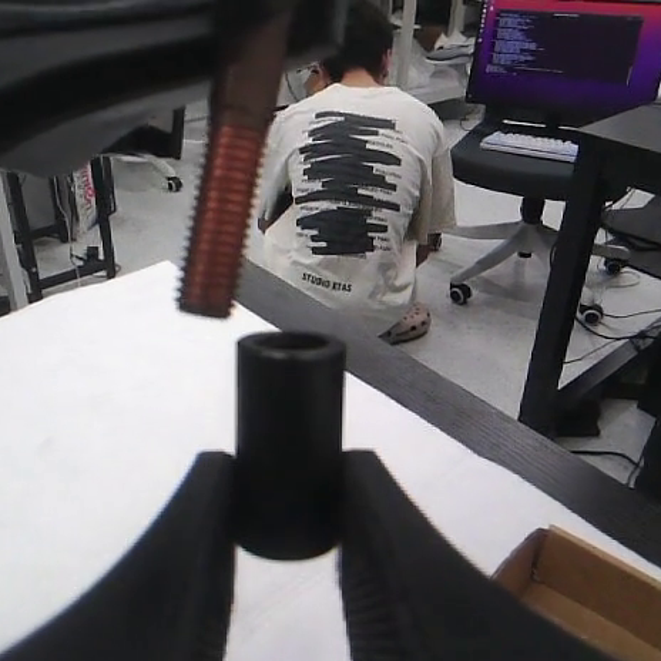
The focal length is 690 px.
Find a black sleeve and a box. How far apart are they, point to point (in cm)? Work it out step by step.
Black sleeve: at (288, 429), depth ≈ 10.9 cm
Box: at (570, 590), depth ≈ 41.4 cm
Offset in the image plane ≈ 22.3 cm
Depth offset = 41.4 - 10.9 = 30.5 cm
Straight-line distance = √(offset in the image plane² + depth offset²) = √(22.3² + 30.5²) = 37.8 cm
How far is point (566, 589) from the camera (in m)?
0.416
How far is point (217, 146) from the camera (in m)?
0.097
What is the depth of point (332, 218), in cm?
156.2
